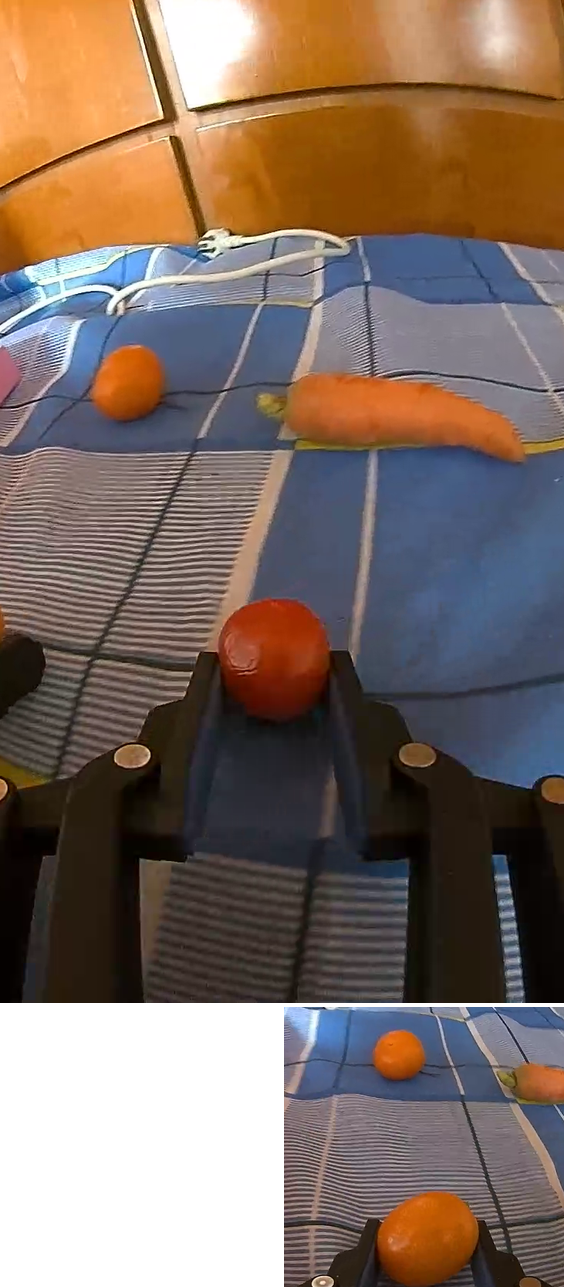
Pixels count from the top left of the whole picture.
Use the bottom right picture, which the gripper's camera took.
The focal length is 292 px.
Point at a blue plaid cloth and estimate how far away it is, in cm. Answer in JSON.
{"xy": [408, 1143], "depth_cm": 17.6}
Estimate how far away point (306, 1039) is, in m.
0.253
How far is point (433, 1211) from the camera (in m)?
0.100
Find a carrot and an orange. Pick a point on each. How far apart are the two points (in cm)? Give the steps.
Carrot: pixel (558, 1088), depth: about 20.7 cm
Orange: pixel (427, 1238), depth: about 9.4 cm
Gap across the image: about 12.9 cm
Depth gap = 20.7 - 9.4 = 11.3 cm
Distance = sqrt(gap across the image^2 + depth gap^2) = sqrt(12.9^2 + 11.3^2) = 17.1 cm
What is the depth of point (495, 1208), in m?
0.147
